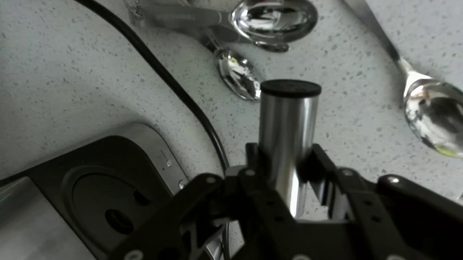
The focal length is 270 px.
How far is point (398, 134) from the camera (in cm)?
18.3
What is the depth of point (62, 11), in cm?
22.5
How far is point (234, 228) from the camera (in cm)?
28.2
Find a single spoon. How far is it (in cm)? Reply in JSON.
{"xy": [436, 112], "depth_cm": 16.5}
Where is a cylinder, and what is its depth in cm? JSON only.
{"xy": [287, 119], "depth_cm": 13.7}
